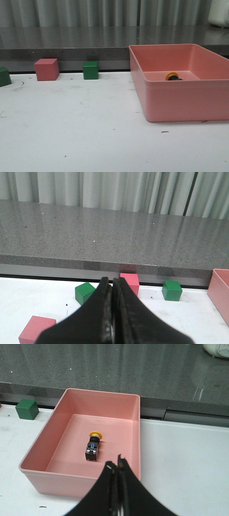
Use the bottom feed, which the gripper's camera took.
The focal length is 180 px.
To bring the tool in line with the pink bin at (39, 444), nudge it left.
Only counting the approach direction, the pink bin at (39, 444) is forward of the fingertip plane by 11 in.
